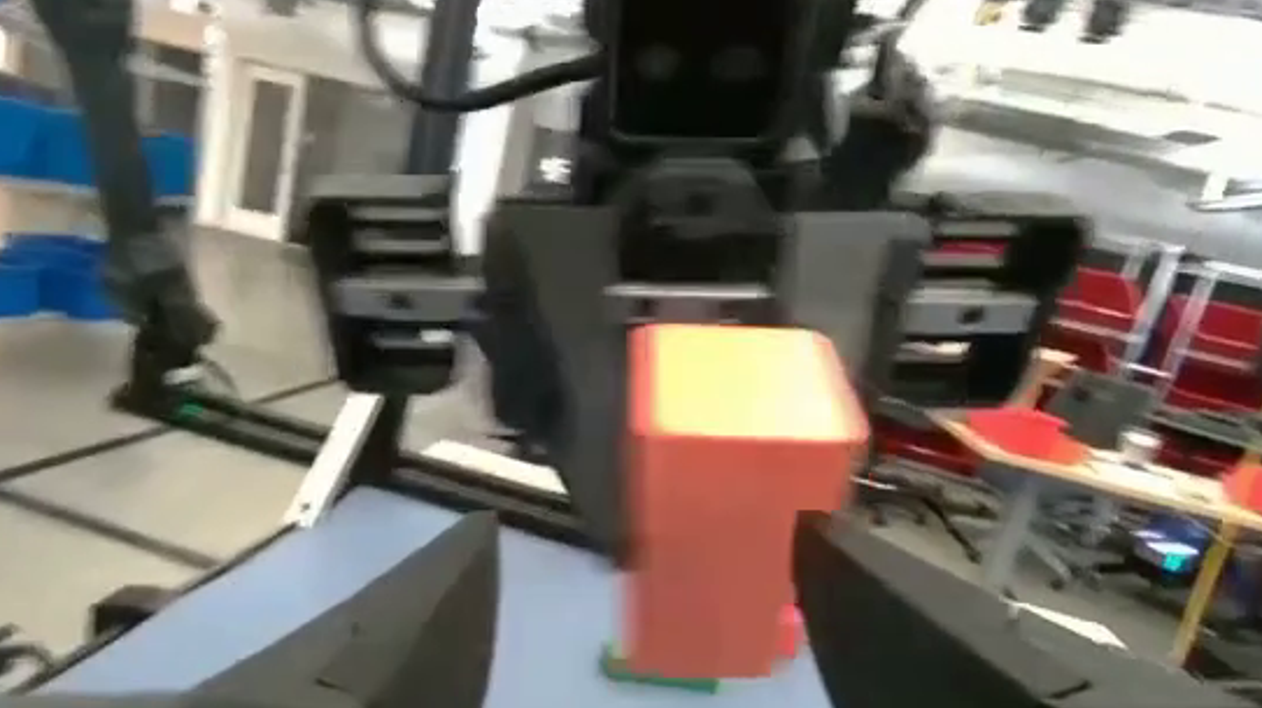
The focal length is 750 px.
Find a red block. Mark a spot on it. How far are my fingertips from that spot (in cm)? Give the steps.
Where the fingertips would meet: pixel (645, 538), depth ~ 10.9 cm
Red block: pixel (748, 432), depth ~ 10.9 cm
Ahead = object depth - fingertip depth = 10.9 - 10.9 = 0.0 cm
Right of the fingertips ~ 1.5 cm
Down from the fingertips ~ -1.5 cm
Straight-line distance = sqrt(ahead**2 + right**2 + down**2) = sqrt(0.0**2 + 1.5**2 + (-1.5)**2) = 2.1 cm
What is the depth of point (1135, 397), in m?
2.895
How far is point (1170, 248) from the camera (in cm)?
358.0
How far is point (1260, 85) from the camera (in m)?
3.389
